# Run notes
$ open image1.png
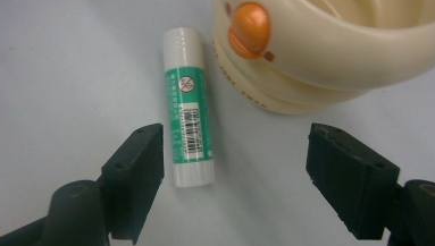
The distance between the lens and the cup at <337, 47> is 7 centimeters.
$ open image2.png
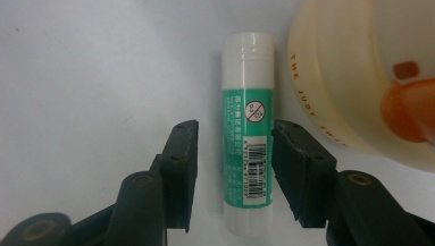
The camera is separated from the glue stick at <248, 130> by 11 centimeters.
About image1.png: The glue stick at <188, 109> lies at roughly 14 centimeters from the camera.
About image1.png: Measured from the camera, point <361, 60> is 8 centimeters away.
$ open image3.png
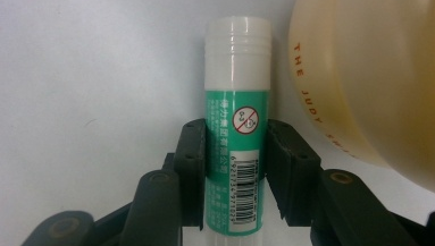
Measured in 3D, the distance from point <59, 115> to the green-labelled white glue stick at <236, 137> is 8 centimeters.
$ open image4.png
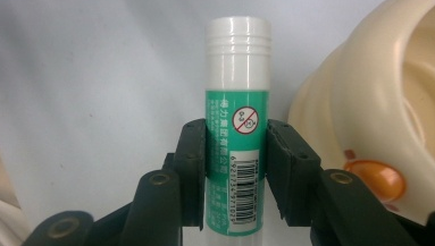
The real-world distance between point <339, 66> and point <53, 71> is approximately 20 centimeters.
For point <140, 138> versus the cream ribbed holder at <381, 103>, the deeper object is point <140, 138>.
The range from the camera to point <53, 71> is 19 centimeters.
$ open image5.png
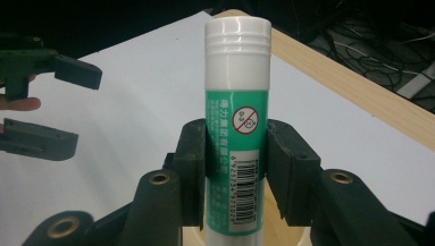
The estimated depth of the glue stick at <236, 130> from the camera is 9 centimeters.
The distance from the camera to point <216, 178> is 9 centimeters.
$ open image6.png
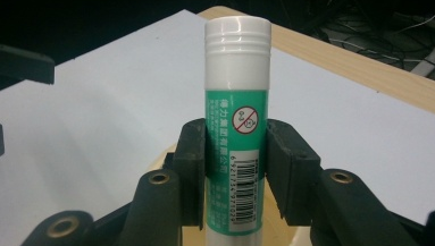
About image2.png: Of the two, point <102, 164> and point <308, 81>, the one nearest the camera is point <308, 81>.
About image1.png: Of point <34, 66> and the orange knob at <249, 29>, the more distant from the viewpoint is point <34, 66>.
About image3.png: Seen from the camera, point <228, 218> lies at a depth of 8 centimeters.
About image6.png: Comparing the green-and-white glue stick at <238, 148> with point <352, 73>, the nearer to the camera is the green-and-white glue stick at <238, 148>.
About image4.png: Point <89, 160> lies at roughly 18 centimeters from the camera.
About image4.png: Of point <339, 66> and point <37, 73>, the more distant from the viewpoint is point <37, 73>.
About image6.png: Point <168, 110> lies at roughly 31 centimeters from the camera.
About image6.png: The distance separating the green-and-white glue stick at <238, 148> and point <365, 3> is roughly 174 centimeters.
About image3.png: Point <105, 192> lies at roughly 11 centimeters from the camera.
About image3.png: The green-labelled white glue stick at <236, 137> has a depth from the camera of 8 centimeters.
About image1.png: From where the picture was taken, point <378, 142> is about 17 centimeters away.
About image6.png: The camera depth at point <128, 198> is 23 centimeters.
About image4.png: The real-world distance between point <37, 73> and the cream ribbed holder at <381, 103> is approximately 22 centimeters.
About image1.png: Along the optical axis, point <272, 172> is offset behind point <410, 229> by 11 centimeters.
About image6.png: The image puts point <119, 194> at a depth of 24 centimeters.
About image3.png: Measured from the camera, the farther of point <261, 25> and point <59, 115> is point <59, 115>.
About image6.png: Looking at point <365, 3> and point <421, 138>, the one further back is point <365, 3>.
